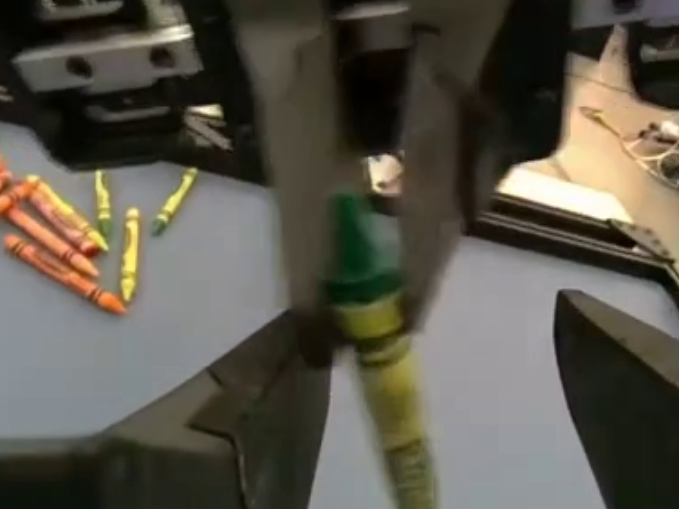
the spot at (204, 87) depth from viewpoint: 0.15m.
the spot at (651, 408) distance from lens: 0.07m.
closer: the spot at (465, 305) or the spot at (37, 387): The spot at (37, 387).
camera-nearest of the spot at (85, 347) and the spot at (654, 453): The spot at (654, 453).
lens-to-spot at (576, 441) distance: 0.39m.
